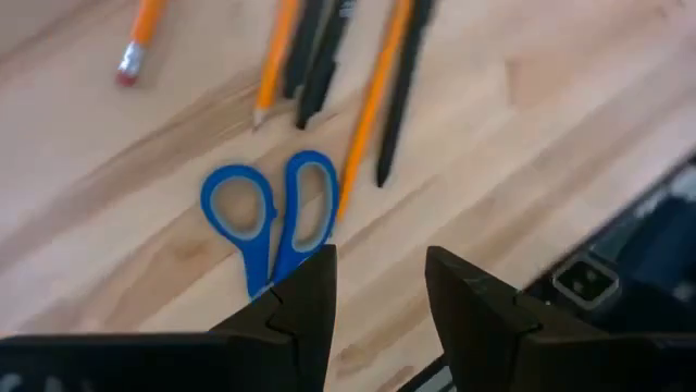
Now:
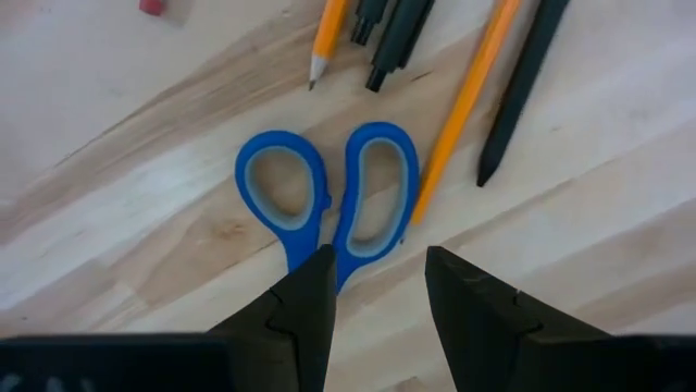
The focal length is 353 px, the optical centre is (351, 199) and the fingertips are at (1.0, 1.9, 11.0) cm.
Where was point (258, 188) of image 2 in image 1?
[220, 211]
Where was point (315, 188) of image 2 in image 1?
[266, 206]
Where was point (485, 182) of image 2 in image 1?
[382, 184]
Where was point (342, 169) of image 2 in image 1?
[282, 188]
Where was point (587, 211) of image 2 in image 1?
[449, 194]
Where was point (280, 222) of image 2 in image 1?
[240, 235]
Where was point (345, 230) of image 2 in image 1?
[289, 234]
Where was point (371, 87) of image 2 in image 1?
[299, 126]
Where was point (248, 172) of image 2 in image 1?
[212, 199]
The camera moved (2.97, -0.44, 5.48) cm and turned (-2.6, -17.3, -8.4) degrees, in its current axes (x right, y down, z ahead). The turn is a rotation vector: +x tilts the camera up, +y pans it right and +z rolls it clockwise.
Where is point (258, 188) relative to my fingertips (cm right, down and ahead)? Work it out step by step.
Same point in image 1: (220, 211)
Lens distortion: small
Without the rotation = (220, 211) rotated by (2.6, 17.3, 8.4) degrees = (333, 184)
Shift in x = 333 - 258 = 75 px
Pixels from centre = 333 - 351 = -18 px
Depth = (focal length * move right - pixels from centre * move ahead) / shift = (353 * 2.97 - (-18) * 5.48) / 75 = (1048.41 - (-98.64)) / 75 = 1147.05 / 75 = 15.3 cm
Right of the camera = (x - centre x) * depth / focal length = (258 - 351) * 15.3 / 353 = -4.0 cm
Down from the camera = (y - centre y) * depth / focal length = (188 - 199) * 15.3 / 353 = -0.5 cm
From the fingertips = (right, down, depth) - fingertips = (-4.0, -0.5, 15.3) - (1.0, 1.9, 11.0) = (-5.0, -2.4, 4.3) cm
Would closing now pinch that exact spot? no
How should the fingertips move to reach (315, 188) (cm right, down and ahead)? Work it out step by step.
Same point in image 1: (266, 206)
Lens distortion: small
Without the rotation = (266, 206) rotated by (2.6, 17.3, 8.4) degrees = (375, 185)
Shift in x = 375 - 315 = 60 px
Pixels from centre = 375 - 351 = 24 px
Depth = (focal length * move right - pixels from centre * move ahead) / shift = (353 * 2.97 - 24 * 5.48) / 60 = (1048.41 - 131.52) / 60 = 916.89 / 60 = 15.3 cm
Right of the camera = (x - centre x) * depth / focal length = (315 - 351) * 15.3 / 353 = -1.6 cm
Down from the camera = (y - centre y) * depth / focal length = (188 - 199) * 15.3 / 353 = -0.5 cm
From the fingertips = (right, down, depth) - fingertips = (-1.6, -0.5, 15.3) - (1.0, 1.9, 11.0) = (-2.6, -2.4, 4.3) cm
Would closing now pinch that exact spot? no
